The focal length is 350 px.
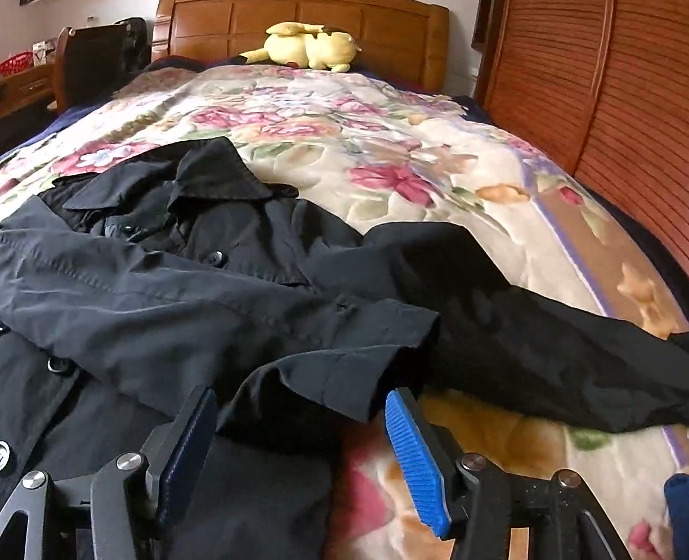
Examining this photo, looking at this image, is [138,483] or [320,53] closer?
[138,483]

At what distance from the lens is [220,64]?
1163 millimetres

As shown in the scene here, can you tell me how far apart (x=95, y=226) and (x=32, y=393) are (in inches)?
8.12

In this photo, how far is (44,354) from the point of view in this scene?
0.628 ft

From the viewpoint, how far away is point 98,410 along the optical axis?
0.182m

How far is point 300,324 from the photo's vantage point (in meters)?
0.229

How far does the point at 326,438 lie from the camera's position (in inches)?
7.92

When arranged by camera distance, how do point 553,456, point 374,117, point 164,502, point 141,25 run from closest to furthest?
point 164,502 → point 553,456 → point 374,117 → point 141,25

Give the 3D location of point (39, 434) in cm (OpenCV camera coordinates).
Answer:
(-20.3, 10.2, 15.0)

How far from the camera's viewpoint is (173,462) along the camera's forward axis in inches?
2.67

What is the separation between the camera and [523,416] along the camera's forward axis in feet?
0.812

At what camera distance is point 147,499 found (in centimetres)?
5.7

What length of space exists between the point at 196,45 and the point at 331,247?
5.238ft

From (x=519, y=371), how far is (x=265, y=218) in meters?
0.288

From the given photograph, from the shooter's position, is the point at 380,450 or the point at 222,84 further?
the point at 222,84

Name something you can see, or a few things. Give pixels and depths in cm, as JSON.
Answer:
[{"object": "bed", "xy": [359, 147], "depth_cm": 67.2}, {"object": "coat", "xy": [90, 316], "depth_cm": 19.8}]

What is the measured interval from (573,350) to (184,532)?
354mm

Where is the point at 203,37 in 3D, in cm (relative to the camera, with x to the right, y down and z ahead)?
(-61.8, -117.2, 126.7)
